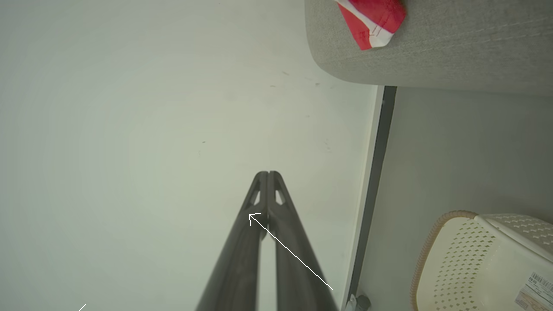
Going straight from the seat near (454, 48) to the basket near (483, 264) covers 49.2 centimetres.
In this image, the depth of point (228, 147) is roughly 64.9 centimetres.
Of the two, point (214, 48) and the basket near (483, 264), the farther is point (214, 48).
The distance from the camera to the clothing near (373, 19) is 17.6 centimetres.
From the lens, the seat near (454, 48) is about 14.7 centimetres away.
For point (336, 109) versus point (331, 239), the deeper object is point (331, 239).
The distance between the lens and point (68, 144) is 58.4 centimetres.
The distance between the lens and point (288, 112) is 62.5 centimetres.
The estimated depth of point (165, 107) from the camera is 58.1 centimetres.
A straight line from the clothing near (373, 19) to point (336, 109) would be 47.7 centimetres long.
